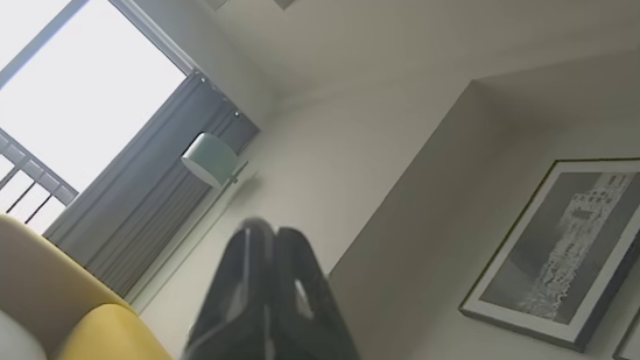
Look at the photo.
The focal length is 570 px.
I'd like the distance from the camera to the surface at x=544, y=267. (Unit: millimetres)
About 1699 millimetres
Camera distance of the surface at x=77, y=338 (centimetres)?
About 214.3 centimetres
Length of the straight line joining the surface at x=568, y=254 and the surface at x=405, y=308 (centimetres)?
About 54.7 centimetres
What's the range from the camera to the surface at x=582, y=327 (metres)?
About 1.511 metres
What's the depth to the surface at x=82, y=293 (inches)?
About 90.1 inches
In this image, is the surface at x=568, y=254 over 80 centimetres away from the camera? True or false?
True
